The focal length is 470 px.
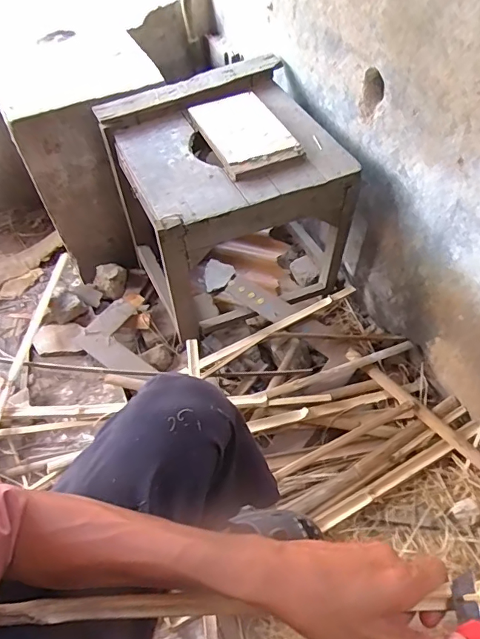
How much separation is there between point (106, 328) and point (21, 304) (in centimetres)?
30.3

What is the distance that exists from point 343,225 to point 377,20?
0.374 m

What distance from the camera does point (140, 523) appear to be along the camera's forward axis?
1.240 ft

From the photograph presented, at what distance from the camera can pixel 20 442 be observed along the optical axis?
1.029 meters

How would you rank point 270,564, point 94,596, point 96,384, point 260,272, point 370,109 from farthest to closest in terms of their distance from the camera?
point 260,272, point 96,384, point 370,109, point 94,596, point 270,564

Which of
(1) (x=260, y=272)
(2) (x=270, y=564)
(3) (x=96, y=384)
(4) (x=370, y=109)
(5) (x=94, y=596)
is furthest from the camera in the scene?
(1) (x=260, y=272)

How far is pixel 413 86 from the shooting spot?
2.607 ft

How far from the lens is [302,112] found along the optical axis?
1.055m

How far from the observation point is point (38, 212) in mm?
1416

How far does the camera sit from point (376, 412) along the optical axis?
102.4 cm

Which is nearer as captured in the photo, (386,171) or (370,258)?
(386,171)

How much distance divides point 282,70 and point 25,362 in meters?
0.948

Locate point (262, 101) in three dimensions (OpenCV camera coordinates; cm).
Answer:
(5.2, -50.3, 107.5)

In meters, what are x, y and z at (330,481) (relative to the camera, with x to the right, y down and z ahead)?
(0.185, 0.332, 0.951)

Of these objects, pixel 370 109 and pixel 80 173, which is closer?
pixel 370 109

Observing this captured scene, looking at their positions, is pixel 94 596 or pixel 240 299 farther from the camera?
pixel 240 299

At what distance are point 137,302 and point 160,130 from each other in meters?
0.423

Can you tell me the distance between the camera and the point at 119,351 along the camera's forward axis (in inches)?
44.63

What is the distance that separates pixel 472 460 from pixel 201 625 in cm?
61.3

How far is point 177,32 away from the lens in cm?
139.2

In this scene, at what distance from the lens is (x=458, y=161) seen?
77.1 centimetres

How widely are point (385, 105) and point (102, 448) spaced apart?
79.3 centimetres

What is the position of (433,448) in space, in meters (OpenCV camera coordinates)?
(0.407, 0.272, 0.979)
